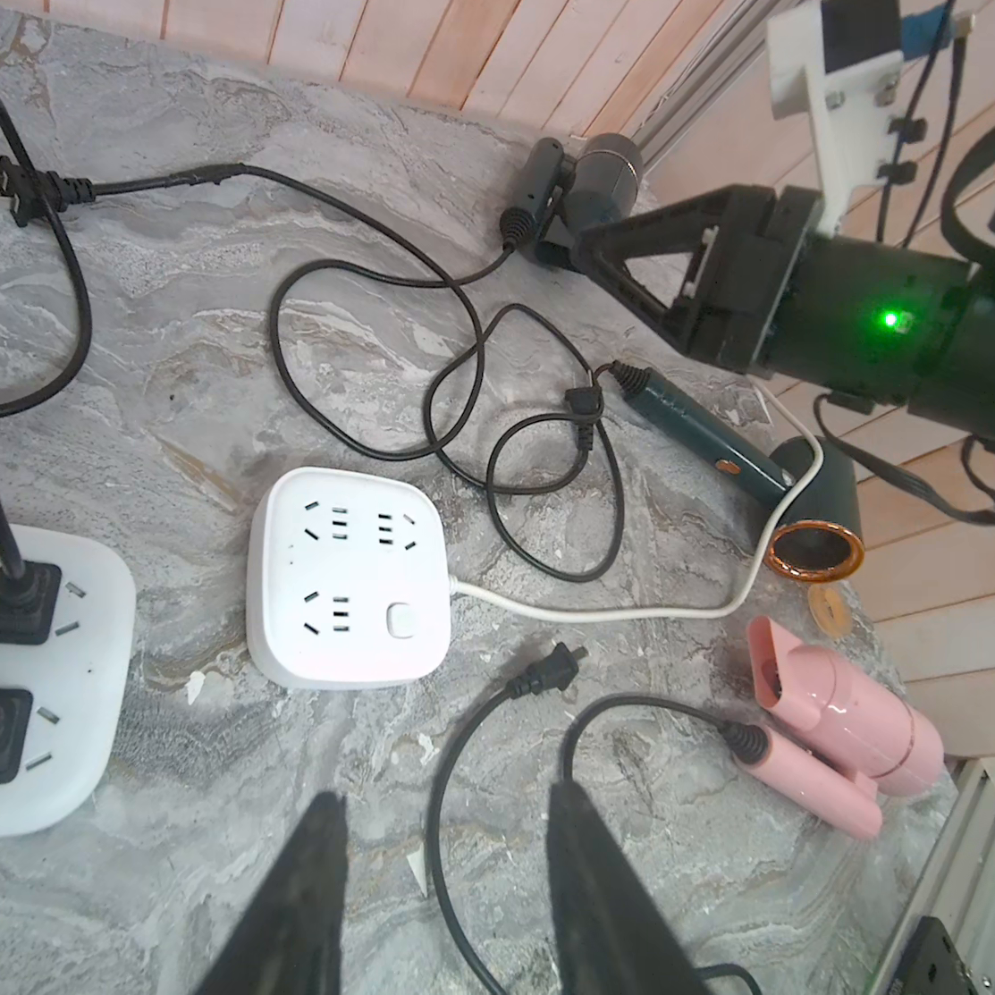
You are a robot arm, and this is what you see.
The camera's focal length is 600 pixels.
Q: How far should the jaws open to grab the white power strip near (348, 538)?
Options: 0.22 meters | 0.07 meters | 0.10 meters | 0.15 meters
A: 0.10 meters
Q: Which is further off, the pink folding blow dryer or the white power strip near (348, 538)?
Options: the white power strip | the pink folding blow dryer
A: the pink folding blow dryer
